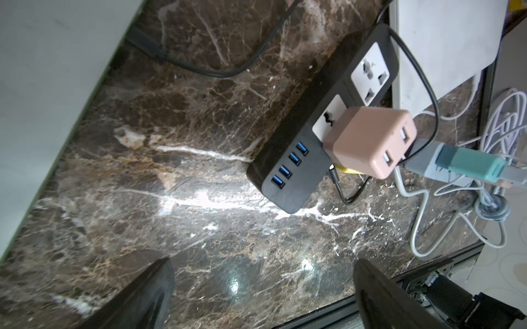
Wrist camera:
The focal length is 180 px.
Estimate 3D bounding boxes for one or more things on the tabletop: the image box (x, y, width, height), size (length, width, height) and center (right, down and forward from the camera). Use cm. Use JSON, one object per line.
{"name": "black power strip", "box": [247, 24, 152, 190], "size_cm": [15.5, 4.9, 3.1], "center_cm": [5.0, -3.8, 16.2]}

